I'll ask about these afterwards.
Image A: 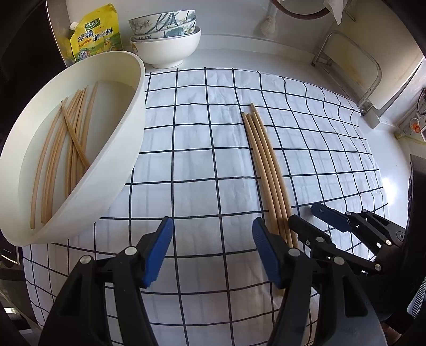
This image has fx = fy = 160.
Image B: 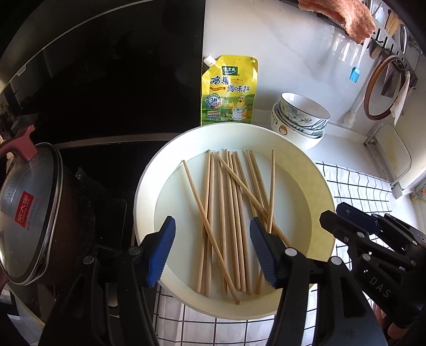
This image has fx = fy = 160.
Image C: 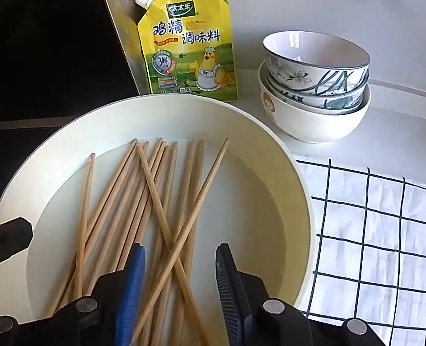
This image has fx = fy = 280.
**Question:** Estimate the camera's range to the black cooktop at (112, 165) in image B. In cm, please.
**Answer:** Around 29.9 cm.

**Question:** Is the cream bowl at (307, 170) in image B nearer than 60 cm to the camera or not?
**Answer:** Yes.

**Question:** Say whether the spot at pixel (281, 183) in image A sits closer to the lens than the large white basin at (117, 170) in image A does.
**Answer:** No.

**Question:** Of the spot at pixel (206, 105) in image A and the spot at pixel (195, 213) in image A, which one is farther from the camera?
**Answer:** The spot at pixel (206, 105) in image A sits farther back.

